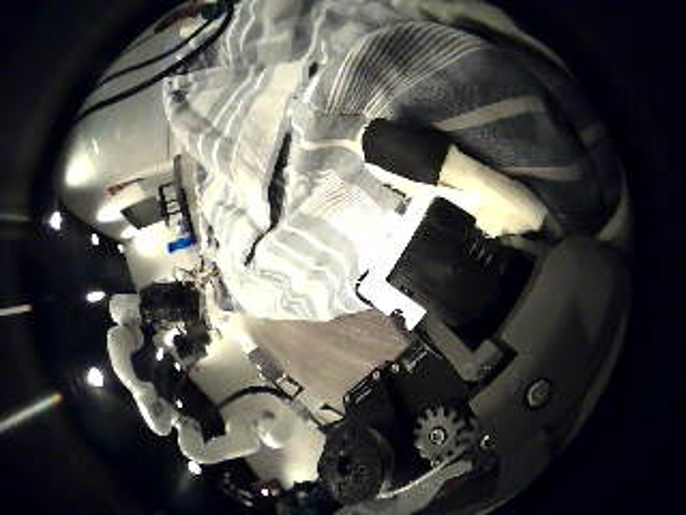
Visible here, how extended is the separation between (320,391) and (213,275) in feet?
1.257

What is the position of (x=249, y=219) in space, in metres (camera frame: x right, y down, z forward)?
(-0.064, -0.025, 0.109)

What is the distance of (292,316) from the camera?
172mm

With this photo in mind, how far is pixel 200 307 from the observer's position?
28.0 centimetres

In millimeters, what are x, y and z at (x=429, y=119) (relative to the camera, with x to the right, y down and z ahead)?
(39, -56, 49)

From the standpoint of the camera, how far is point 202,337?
0.257 metres

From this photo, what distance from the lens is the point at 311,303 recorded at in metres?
0.138

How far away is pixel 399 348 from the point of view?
0.359 feet

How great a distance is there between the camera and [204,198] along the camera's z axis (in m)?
0.122

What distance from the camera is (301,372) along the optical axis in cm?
33.6

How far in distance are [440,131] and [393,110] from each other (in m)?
0.023

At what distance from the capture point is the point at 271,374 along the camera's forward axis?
1.504 metres

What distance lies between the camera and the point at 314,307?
13.9cm

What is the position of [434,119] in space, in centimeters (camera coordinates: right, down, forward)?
(4.0, -5.6, 4.8)
